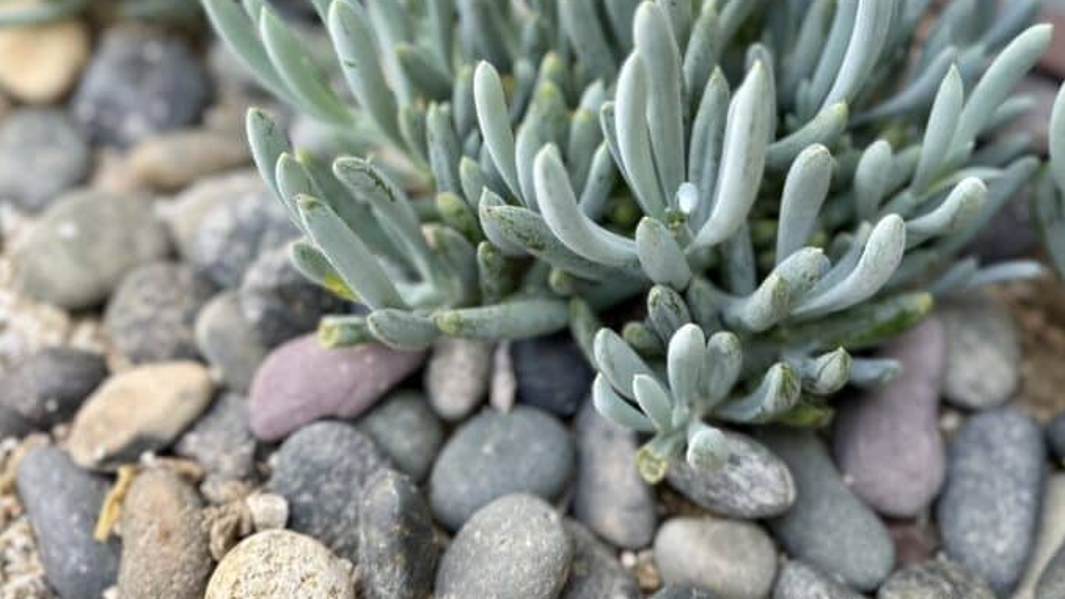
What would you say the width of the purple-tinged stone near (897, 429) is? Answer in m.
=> 0.035
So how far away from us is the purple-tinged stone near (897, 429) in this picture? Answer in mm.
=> 687
